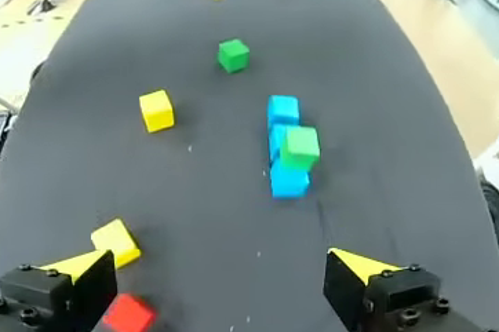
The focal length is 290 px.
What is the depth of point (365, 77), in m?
0.413
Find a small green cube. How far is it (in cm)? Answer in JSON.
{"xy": [232, 51], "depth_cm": 36.8}
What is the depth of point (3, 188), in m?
0.263
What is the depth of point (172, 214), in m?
0.274
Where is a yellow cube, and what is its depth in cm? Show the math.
Location: (156, 106)
Endpoints: (152, 92), (162, 128)
Apparent size = sqrt((162 - 152)**2 + (128 - 92)**2) = 37 px
Physical size ~ 4.2 cm
Depth = focal length * physical size / apparent size = 290 * 4.2 / 37 = 32.9 cm
